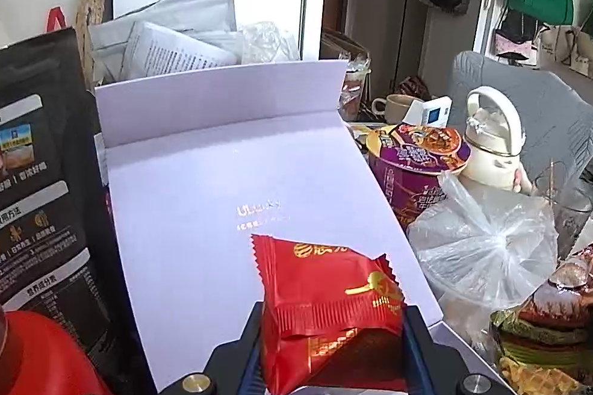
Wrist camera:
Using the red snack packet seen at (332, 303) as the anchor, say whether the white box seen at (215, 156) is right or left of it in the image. left
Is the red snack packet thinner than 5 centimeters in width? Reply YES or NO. YES.
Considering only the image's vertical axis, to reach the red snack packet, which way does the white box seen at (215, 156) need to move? down
